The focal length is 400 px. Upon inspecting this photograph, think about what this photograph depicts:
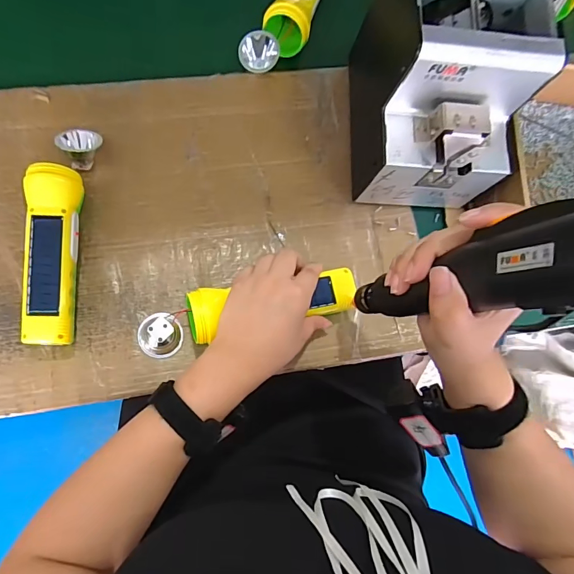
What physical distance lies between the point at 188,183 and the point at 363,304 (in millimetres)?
225

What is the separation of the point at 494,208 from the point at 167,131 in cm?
33.8

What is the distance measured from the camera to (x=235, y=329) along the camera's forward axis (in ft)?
1.09

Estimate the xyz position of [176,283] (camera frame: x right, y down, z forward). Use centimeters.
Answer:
(-11.5, -0.3, 40.1)

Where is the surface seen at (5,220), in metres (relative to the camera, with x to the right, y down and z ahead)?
(-0.283, -0.067, 0.376)

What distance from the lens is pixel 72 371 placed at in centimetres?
35.6

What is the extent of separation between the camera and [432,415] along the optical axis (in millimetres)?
349

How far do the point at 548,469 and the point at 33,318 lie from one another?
1.475 feet

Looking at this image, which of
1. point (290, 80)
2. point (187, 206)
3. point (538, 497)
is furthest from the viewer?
point (290, 80)

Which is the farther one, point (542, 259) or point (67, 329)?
point (67, 329)

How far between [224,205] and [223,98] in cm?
12.3

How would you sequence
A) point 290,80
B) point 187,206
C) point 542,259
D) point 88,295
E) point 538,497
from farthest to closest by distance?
point 290,80, point 187,206, point 88,295, point 538,497, point 542,259

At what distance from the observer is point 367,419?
52.1 cm

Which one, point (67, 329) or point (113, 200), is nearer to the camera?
point (67, 329)

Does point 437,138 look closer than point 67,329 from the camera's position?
No

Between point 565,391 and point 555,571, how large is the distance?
0.92 meters

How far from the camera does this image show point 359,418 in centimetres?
52.3

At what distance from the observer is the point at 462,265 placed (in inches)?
10.10

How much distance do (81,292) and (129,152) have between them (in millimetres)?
158

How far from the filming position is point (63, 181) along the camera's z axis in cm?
35.6

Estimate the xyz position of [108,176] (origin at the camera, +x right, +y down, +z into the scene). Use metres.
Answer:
(-0.189, -0.115, 0.412)

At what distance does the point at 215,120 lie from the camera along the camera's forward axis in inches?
17.79

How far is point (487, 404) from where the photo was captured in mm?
310
